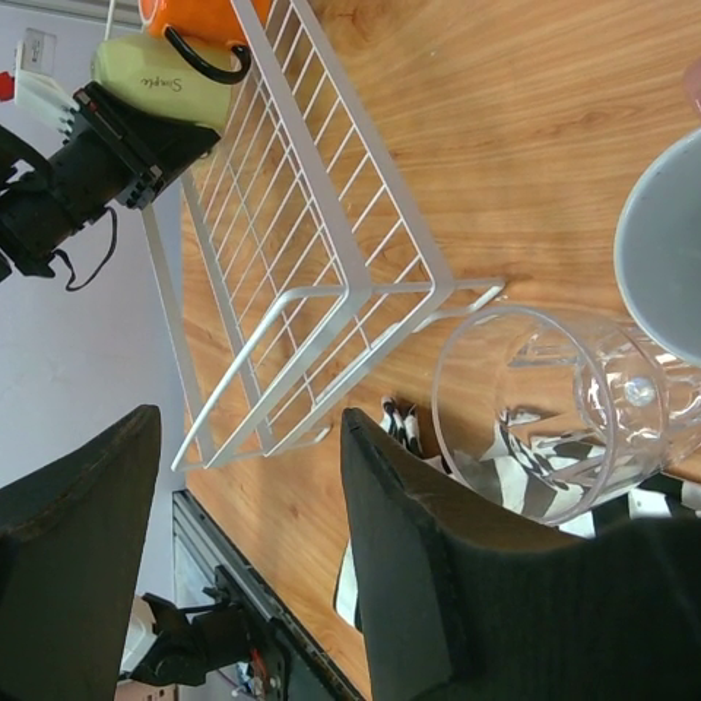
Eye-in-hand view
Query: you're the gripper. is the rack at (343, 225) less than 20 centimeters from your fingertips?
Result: Yes
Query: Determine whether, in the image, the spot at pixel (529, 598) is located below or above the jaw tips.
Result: Below
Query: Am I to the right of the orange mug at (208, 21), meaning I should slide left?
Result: Yes
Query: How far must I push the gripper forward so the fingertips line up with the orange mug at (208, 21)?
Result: Roughly 0.390 meters
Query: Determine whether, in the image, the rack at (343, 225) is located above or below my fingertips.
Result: Above
